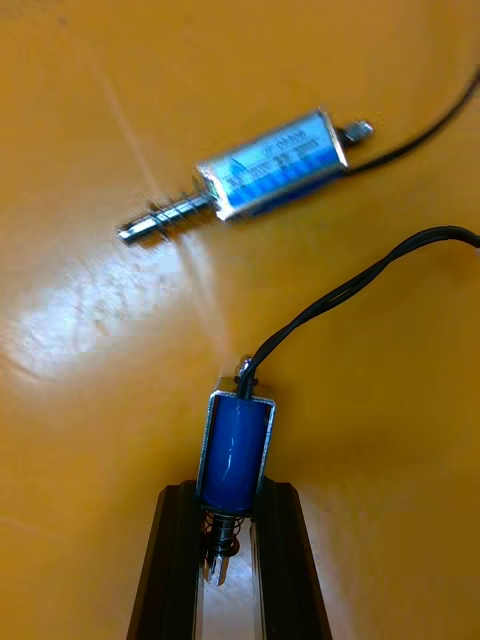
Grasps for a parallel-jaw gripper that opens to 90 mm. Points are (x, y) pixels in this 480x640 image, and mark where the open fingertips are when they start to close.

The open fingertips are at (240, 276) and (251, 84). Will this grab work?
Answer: Yes

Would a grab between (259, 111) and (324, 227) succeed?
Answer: Yes

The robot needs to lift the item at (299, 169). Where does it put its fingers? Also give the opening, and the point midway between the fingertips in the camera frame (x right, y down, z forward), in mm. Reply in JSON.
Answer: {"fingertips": [[196, 127], [255, 268]], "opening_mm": 37, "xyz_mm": [-1, -27, 95]}

